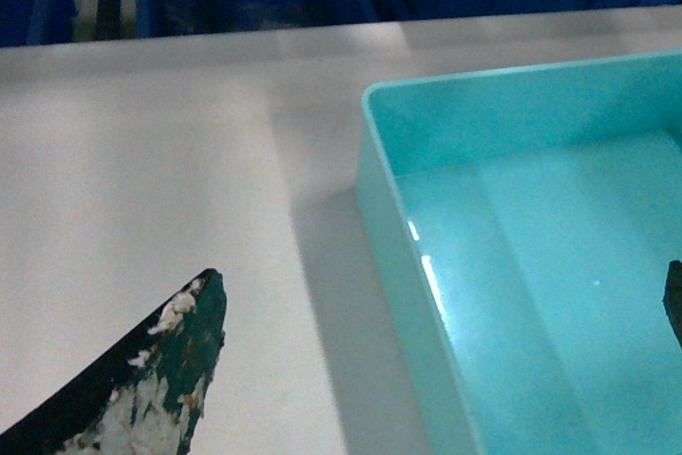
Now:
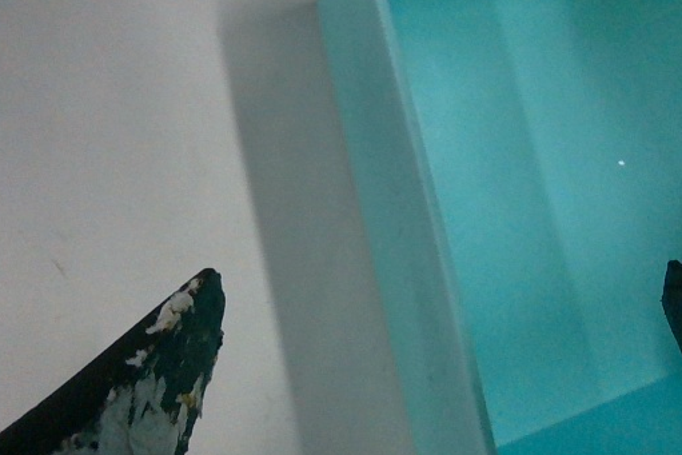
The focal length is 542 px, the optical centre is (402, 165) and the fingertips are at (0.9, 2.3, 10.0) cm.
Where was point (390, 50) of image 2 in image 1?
[400, 212]
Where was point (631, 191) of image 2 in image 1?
[608, 305]
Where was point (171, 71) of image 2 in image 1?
[260, 241]
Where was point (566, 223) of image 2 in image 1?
[557, 334]
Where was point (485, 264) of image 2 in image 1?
[494, 371]
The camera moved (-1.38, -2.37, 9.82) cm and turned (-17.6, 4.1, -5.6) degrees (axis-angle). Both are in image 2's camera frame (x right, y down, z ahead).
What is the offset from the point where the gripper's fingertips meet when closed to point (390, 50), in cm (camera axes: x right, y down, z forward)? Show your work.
Same point in image 1: (400, 212)
Lens distortion: small
Without the rotation = (400, 212) rotated by (17.6, -4.1, 5.6) degrees = (364, 41)
Disparity in x = 364 - 390 = -26 px
Pixels from centre = 364 - 402 = -38 px
Depth = (focal length * move right - pixels from centre * move ahead) / disparity = (542 * (-1.38) - (-38) * 9.82) / (-26) = (-747.96 - (-373.16)) / (-26) = -374.8 / (-26) = 14.4 cm
Right of the camera = (x - centre x) * depth / focal length = (390 - 402) * 14.4 / 542 = -0.3 cm
Down from the camera = (y - centre y) * depth / focal length = (50 - 165) * 14.4 / 542 = -3.1 cm
From the fingertips = (right, down, depth) - fingertips = (-0.3, -3.1, 14.4) - (0.9, 2.3, 10.0) = (-1.2, -5.4, 4.4) cm
Between the fingers? no
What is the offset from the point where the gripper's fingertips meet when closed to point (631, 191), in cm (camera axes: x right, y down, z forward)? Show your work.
Same point in image 1: (608, 305)
Lens distortion: small
Without the rotation = (608, 305) rotated by (17.6, -4.1, 5.6) degrees = (552, 151)
Disparity in x = 552 - 631 = -79 px
Pixels from centre = 552 - 402 = 150 px
Depth = (focal length * move right - pixels from centre * move ahead) / disparity = (542 * (-1.38) - 150 * 9.82) / (-79) = (-747.96 - 1473) / (-79) = -2220.96 / (-79) = 28.1 cm
Right of the camera = (x - centre x) * depth / focal length = (631 - 402) * 28.1 / 542 = 11.9 cm
Down from the camera = (y - centre y) * depth / focal length = (191 - 165) * 28.1 / 542 = 1.3 cm
From the fingertips = (right, down, depth) - fingertips = (11.9, 1.3, 28.1) - (0.9, 2.3, 10.0) = (11.0, -1.0, 18.1) cm
Between the fingers? no
